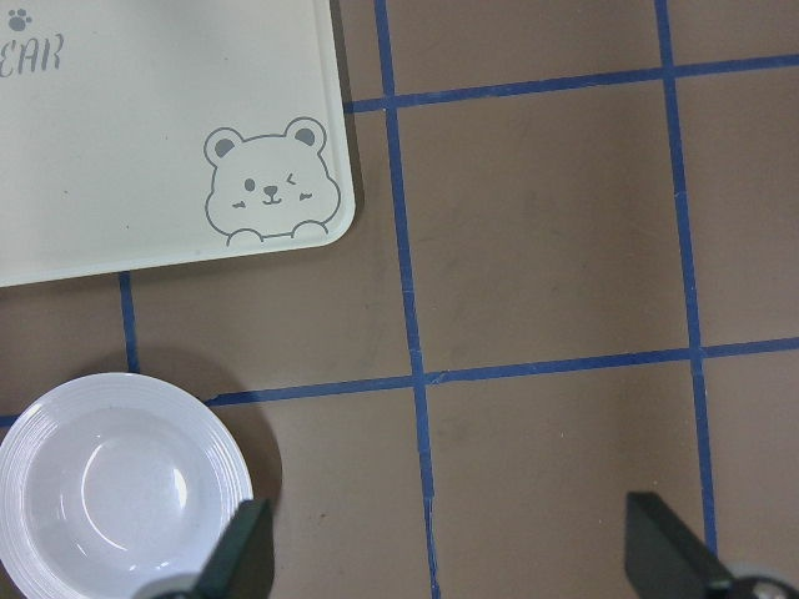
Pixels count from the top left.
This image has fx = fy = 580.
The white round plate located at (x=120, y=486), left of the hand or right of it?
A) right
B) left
B
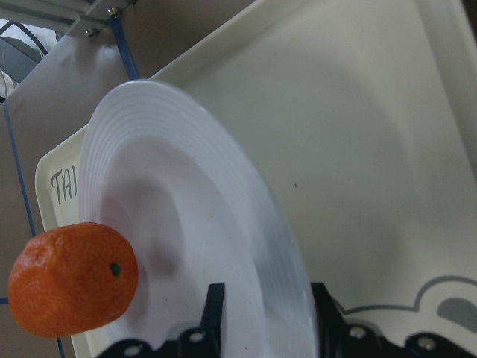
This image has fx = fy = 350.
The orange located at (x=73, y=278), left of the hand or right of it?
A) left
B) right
A
